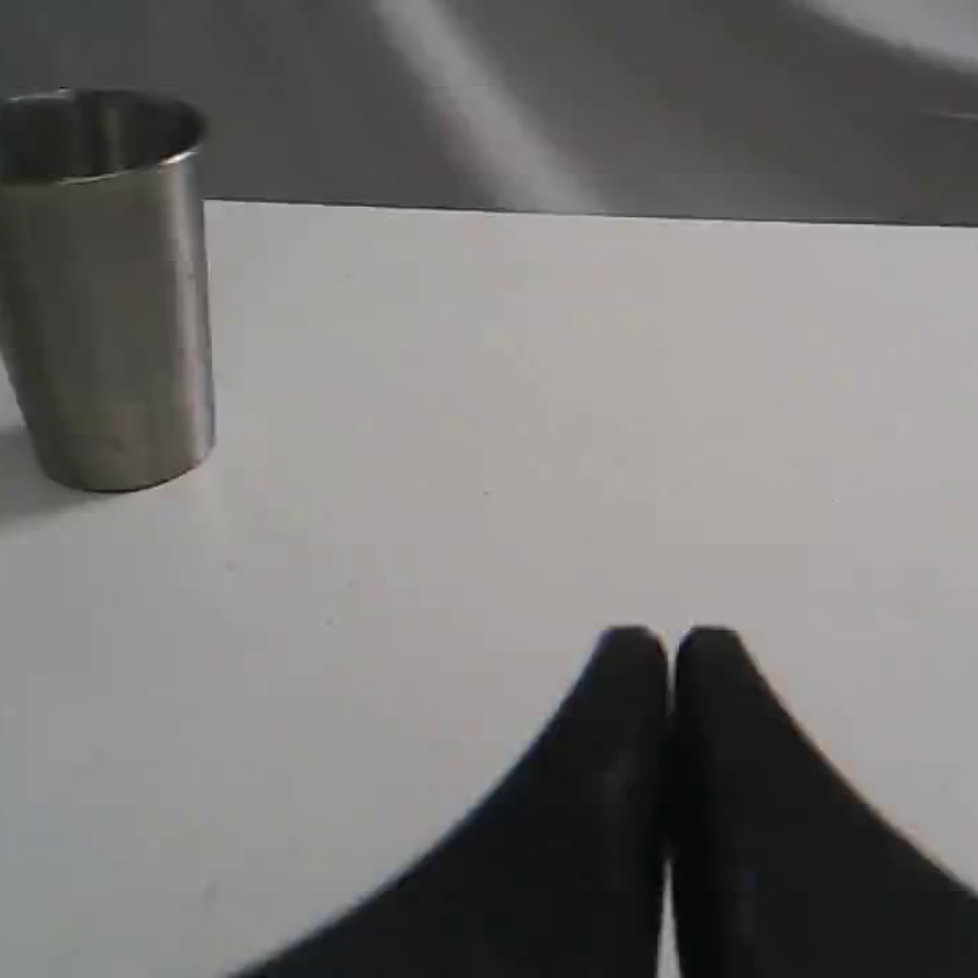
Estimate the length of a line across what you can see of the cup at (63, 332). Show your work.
True size ≈ 13.9 cm
Opposite edges: (56, 91), (69, 486)
Size in the image = √((69 − 56)² + (486 − 91)²) = 395 px
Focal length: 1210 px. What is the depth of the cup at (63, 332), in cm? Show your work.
Distance from the camera = focal length × true size / size in the image = 1210 × 13.9 / 395 = 42.6 cm
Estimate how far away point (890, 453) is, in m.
0.511
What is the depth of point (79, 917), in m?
0.290
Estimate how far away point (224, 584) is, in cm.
39.6
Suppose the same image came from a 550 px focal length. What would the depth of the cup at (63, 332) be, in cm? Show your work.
Distance from the camera = focal length × true size / size in the image = 550 × 13.9 / 395 = 19.4 cm
